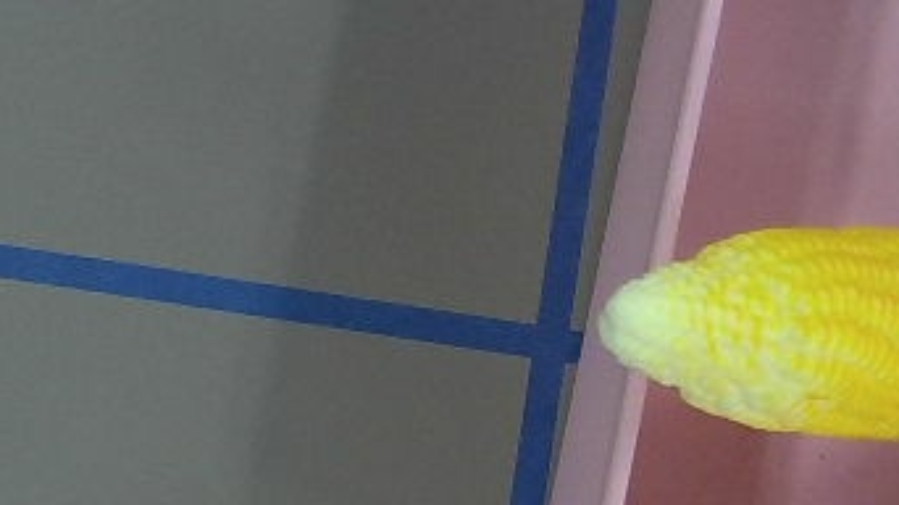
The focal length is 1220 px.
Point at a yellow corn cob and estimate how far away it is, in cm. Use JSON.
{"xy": [868, 332], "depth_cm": 24.2}
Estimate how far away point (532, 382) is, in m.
0.36
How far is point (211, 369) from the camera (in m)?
0.36
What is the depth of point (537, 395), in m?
0.36
